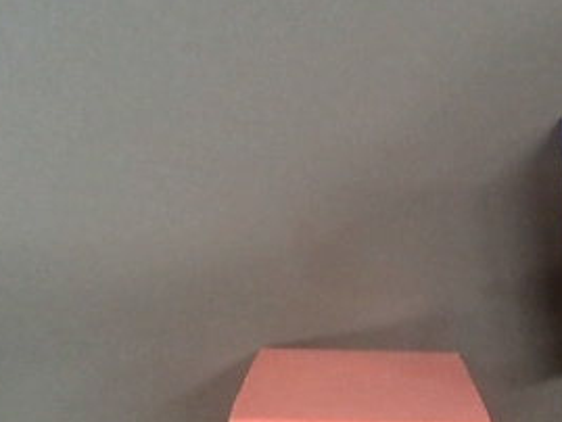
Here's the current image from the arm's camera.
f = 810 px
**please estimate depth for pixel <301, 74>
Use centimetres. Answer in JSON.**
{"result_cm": 21.6}

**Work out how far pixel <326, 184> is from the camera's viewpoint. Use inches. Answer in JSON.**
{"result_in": 8.8}

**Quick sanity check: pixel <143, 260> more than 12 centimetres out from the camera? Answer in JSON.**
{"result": true}

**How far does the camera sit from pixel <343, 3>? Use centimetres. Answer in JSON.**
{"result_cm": 21.1}

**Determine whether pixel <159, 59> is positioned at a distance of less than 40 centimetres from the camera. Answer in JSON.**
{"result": true}

